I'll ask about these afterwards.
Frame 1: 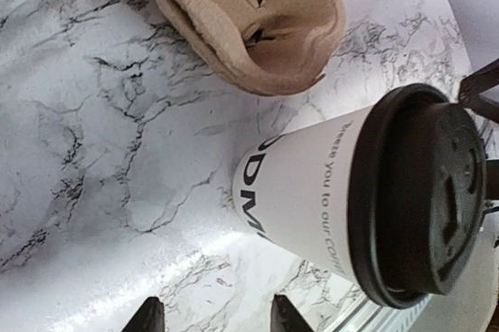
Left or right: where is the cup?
right

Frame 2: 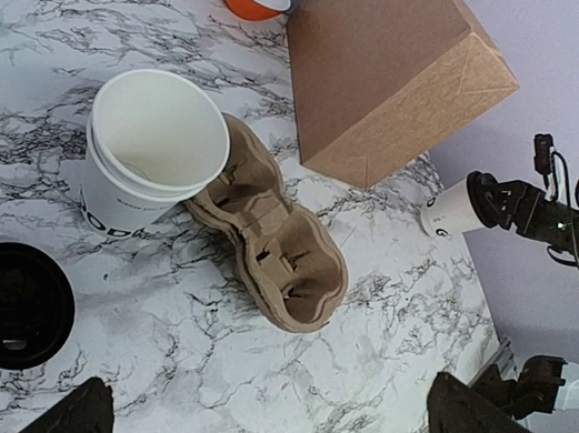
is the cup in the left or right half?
left

